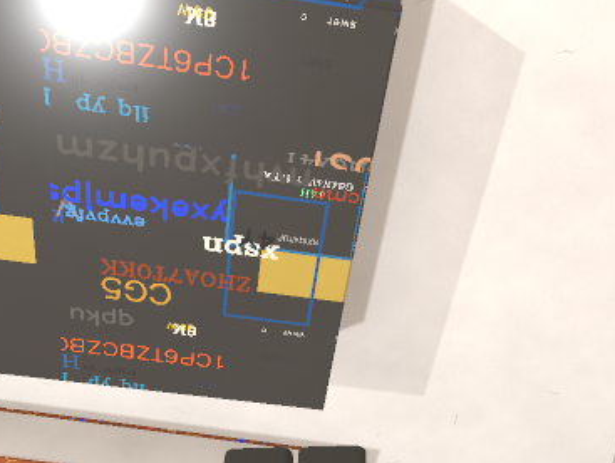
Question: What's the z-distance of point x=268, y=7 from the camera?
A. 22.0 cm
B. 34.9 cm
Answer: A.

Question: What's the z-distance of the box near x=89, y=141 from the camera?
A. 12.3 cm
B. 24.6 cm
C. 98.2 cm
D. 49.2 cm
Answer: B.

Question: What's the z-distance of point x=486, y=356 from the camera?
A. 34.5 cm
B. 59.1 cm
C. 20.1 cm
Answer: A.

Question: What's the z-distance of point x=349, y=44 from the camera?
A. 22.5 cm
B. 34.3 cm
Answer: A.

